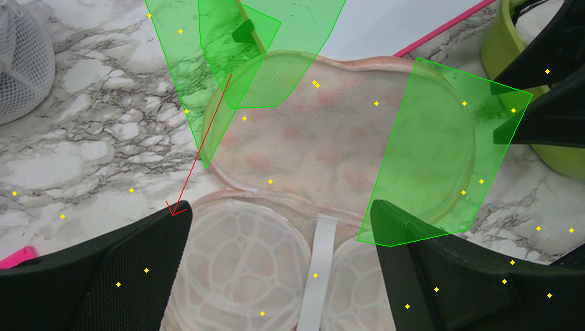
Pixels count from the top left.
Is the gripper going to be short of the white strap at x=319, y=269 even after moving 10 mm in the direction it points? Yes
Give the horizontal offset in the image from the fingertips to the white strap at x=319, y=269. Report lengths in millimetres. Right 33 mm
